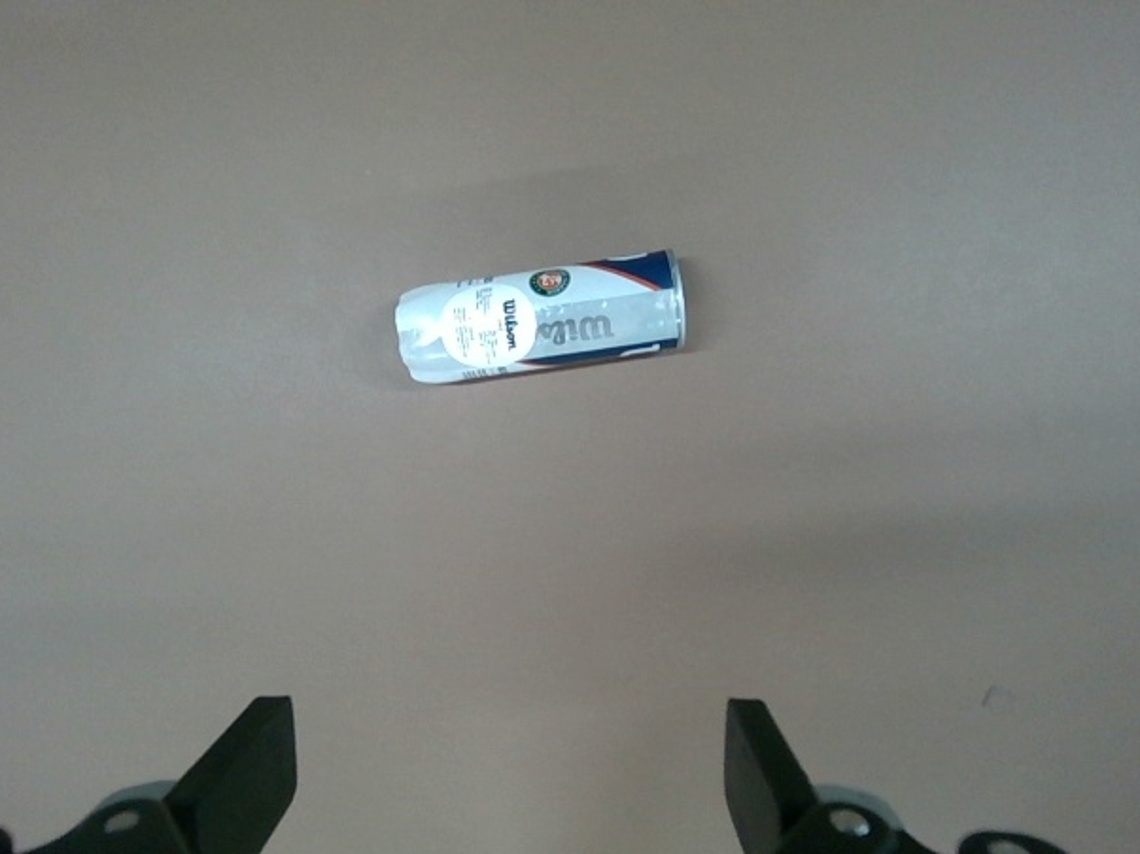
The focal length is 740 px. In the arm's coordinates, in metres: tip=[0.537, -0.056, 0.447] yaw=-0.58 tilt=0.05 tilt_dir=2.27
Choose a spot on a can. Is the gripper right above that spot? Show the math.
Can: at (539, 318)
Spot straight below the gripper: (568, 495)
Gap right in the image: about -0.016 m
Gap up in the image: about 0.138 m
Image right, in the arm's axes = (cos(yaw), sin(yaw)) = (cos(-0.58), sin(-0.58)) = (0.836, -0.548)
Image up, in the arm's axes = (-sin(yaw), cos(yaw)) = (0.548, 0.836)
Move = gap right * image right + gap up * image up = -0.016 * (0.836, -0.548) + 0.138 * (0.548, 0.836) = (0.062, 0.124) m
New position = tip + move = (0.537, -0.056) + (0.062, 0.124) = (0.599, 0.068) m
Distance to move = sqrt(0.062^2 + 0.124^2) = 0.139 m
Lined up (within 0.02 m)? 0.139 >= 0.02, so no
